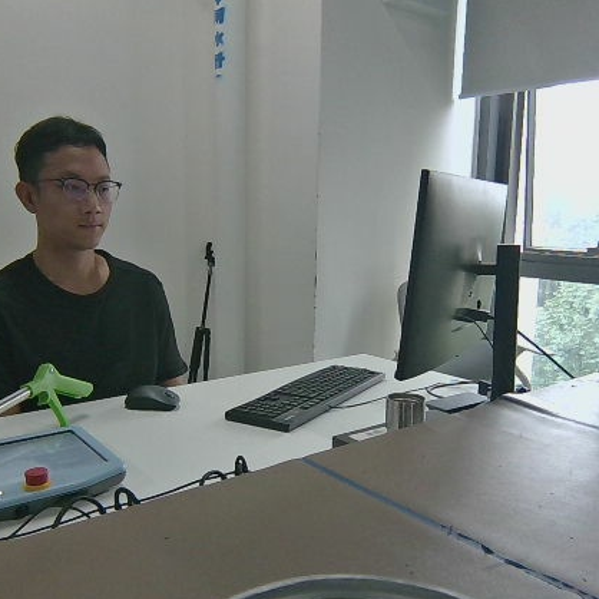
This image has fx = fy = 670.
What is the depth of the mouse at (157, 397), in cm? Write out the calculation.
Real size ≈ 10.2 cm
Opposite edges: (126, 396), (179, 398)
Size in pixels = √((179 - 126)² + (398 - 396)²) = 53 px
Depth = focal length · real size / size in pixels = 670 · 10.2 / 53 = 128.9 cm
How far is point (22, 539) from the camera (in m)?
0.580
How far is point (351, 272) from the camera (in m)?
2.549
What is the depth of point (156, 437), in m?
1.135
